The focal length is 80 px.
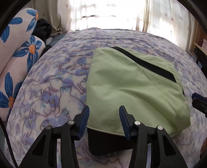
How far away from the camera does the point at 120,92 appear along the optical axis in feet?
0.540

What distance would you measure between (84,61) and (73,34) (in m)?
0.483

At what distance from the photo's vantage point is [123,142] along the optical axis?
0.343 ft

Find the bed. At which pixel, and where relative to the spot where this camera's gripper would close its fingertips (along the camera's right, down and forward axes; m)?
[54,82], offset (-0.149, -0.050, 0.082)

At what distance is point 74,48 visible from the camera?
1.088ft

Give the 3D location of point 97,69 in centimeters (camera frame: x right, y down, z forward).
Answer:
(-1.4, -5.0, 21.0)

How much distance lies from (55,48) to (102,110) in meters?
0.470

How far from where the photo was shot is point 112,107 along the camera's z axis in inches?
5.26

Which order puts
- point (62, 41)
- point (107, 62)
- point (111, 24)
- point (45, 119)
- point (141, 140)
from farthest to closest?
point (111, 24)
point (62, 41)
point (107, 62)
point (45, 119)
point (141, 140)

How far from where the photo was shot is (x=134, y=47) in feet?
1.105

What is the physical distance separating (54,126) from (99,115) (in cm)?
11.1

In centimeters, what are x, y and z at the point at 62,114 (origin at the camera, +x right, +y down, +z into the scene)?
(-9.2, 6.2, 15.8)

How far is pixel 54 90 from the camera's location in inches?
7.74

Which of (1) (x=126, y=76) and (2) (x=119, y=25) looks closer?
(1) (x=126, y=76)

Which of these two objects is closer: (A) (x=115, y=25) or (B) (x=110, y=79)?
(B) (x=110, y=79)

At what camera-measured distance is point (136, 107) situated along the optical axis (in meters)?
0.137

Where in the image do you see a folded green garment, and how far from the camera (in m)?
(130, 89), 0.166 m

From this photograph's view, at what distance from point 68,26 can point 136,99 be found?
1.017 metres

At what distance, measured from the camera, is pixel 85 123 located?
0.089 m
